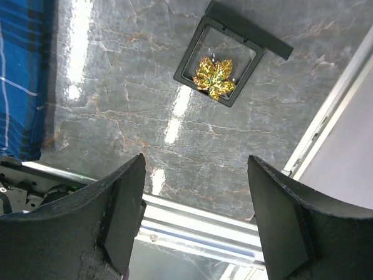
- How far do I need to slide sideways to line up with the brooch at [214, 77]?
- right: 1.8 centimeters
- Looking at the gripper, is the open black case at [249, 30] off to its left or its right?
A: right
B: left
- A
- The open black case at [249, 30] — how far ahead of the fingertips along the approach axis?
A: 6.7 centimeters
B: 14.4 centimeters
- B
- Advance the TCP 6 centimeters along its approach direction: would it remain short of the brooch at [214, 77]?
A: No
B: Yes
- B
